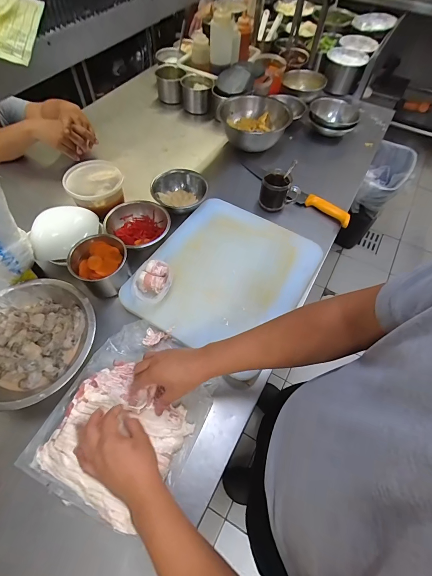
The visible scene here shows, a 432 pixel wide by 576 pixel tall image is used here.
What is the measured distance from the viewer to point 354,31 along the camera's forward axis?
139.3 cm

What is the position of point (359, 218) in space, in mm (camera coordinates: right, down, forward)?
(850, -411, 1740)

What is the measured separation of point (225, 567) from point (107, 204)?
740mm

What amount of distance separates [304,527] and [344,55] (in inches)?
62.49

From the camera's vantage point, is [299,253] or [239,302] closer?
[239,302]

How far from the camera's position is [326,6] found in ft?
4.197

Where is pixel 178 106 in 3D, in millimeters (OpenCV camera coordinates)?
(-147, -705, 1141)

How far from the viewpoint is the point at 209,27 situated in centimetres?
106.4

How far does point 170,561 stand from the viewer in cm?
33.2

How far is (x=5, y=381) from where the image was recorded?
21.65 inches

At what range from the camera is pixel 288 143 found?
1.028m

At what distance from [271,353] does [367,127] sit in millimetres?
1102

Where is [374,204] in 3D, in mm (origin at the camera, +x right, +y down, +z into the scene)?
(874, -462, 1618)

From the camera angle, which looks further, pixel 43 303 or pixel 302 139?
pixel 302 139

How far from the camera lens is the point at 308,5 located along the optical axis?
1.498 m

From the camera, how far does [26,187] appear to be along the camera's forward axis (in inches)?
37.61

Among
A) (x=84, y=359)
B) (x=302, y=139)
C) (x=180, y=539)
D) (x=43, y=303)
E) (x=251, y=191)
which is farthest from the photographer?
(x=302, y=139)

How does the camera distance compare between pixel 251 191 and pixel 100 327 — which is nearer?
pixel 100 327

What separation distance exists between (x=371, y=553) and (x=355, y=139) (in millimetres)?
1265

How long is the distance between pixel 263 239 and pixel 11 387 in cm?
62.0

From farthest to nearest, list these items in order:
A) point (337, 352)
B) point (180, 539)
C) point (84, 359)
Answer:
1. point (84, 359)
2. point (337, 352)
3. point (180, 539)

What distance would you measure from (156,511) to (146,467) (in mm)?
52

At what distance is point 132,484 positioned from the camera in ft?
1.264
